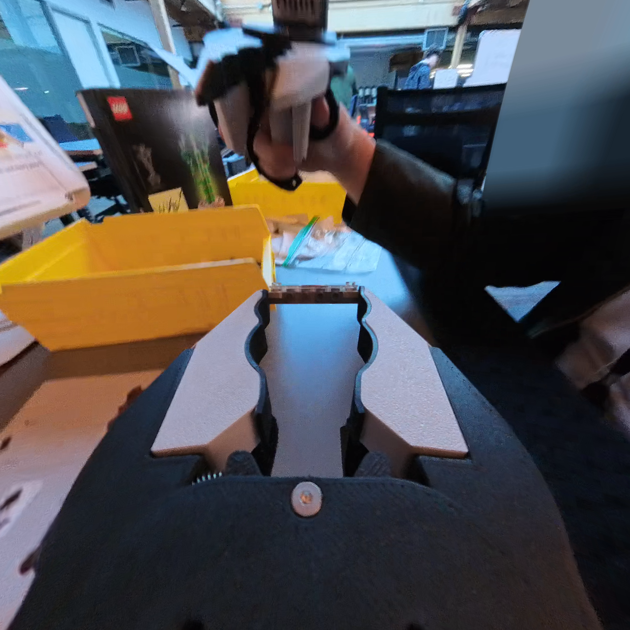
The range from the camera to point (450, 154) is 40.1 inches.
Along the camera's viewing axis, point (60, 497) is 7.8 inches out.
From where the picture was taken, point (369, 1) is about 193.5 inches away.
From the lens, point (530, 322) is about 13.6 inches away.
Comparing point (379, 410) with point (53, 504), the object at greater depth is point (53, 504).
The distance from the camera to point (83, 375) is 11.5 inches.
